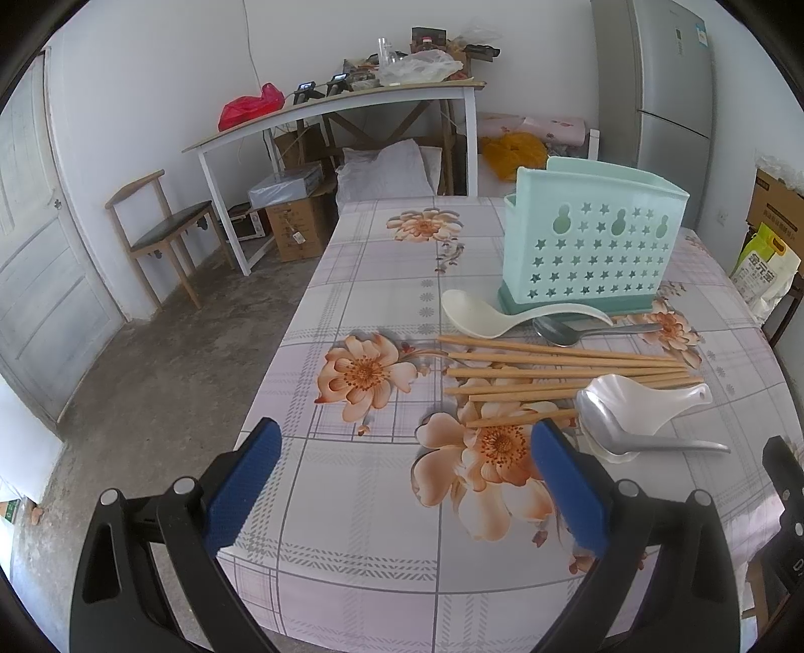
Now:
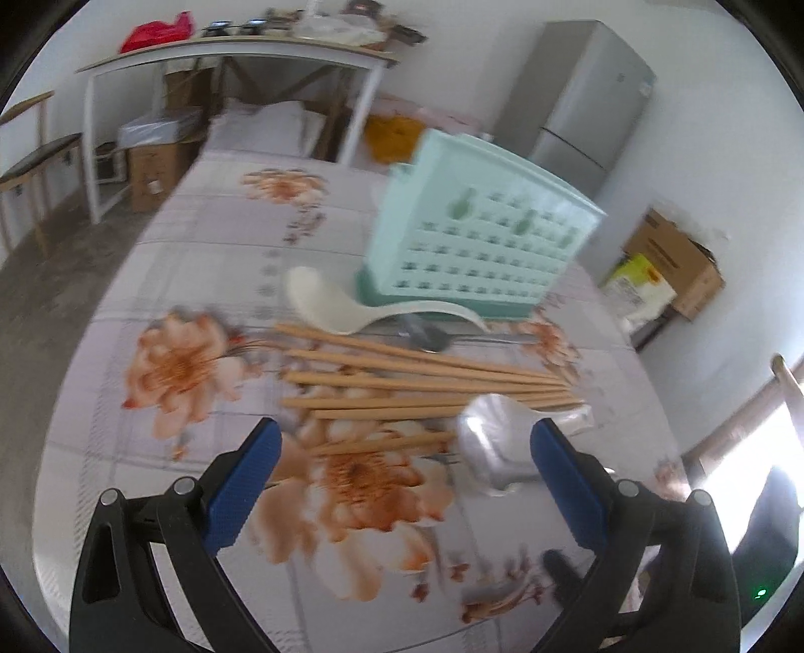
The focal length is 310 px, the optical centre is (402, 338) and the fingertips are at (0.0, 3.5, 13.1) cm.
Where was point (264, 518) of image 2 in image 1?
[425, 473]
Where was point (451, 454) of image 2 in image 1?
[578, 427]
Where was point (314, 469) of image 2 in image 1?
[468, 438]
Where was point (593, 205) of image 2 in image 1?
[676, 190]
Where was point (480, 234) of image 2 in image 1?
[584, 241]
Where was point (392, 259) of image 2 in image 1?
[519, 275]
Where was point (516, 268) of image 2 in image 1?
[624, 264]
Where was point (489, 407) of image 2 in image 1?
[609, 387]
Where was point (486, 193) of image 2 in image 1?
[579, 206]
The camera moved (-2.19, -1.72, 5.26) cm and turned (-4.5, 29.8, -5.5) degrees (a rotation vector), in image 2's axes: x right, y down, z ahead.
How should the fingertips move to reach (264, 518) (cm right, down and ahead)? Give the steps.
Same point in image 1: (425, 473)
Lens distortion: too large to triangulate
Estimated depth ≈ 11.9 cm
Right of the camera ≈ -6.6 cm
Down from the camera ≈ 8.6 cm
From the fingertips = (right, down, depth) - fingertips = (-6.6, 8.6, 11.9) - (0.0, 3.5, 13.1) = (-6.6, 5.1, -1.2) cm
If I closed now, would that point be between the fingertips? no
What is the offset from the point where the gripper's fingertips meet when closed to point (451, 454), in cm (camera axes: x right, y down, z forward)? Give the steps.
Same point in image 1: (578, 427)
Lens distortion: too large to triangulate
Estimated depth ≈ 18.0 cm
Right of the camera ≈ 3.0 cm
Down from the camera ≈ 7.1 cm
From the fingertips = (right, down, depth) - fingertips = (3.0, 7.1, 18.0) - (0.0, 3.5, 13.1) = (3.0, 3.6, 4.9) cm
If I closed now, would that point be between the fingertips? no
